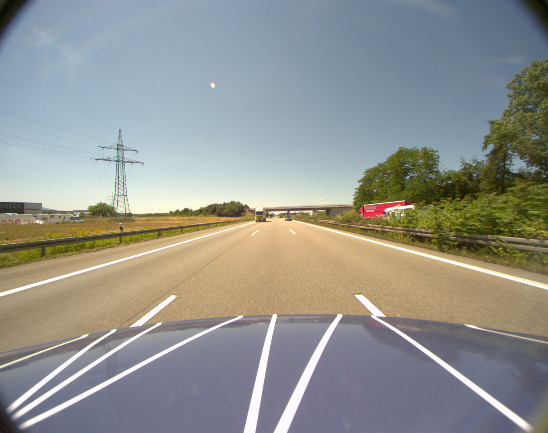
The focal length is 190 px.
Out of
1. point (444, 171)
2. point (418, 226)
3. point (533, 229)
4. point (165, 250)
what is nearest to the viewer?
point (533, 229)

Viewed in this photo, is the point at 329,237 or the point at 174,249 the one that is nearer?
the point at 174,249

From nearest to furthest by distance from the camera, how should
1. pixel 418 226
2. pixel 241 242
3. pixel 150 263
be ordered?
pixel 150 263 → pixel 418 226 → pixel 241 242

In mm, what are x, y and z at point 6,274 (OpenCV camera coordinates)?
(-8932, 1842, 6387)

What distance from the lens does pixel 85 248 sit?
37.9ft

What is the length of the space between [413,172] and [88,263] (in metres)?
62.7

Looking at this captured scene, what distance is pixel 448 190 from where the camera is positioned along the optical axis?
1804 inches

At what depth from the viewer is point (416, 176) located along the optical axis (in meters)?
51.0

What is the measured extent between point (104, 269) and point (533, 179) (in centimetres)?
6007

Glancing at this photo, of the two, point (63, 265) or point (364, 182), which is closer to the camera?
point (63, 265)

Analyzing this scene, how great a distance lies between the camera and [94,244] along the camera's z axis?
12164mm

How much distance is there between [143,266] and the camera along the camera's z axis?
688cm

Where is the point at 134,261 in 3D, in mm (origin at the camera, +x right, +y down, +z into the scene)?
(-5586, 1711, 7630)

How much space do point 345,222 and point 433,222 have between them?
1012 centimetres

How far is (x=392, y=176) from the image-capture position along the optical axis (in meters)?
55.3

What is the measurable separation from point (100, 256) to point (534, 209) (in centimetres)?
1584

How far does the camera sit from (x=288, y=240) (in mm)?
12571

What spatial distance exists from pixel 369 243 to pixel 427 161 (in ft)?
147

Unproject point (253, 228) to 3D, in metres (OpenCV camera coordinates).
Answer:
(-2.85, 1.30, 25.48)

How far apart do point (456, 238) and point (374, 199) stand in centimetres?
5979

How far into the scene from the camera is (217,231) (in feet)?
72.9

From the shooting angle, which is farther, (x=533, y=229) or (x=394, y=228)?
(x=394, y=228)

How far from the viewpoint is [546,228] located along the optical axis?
15.5 ft
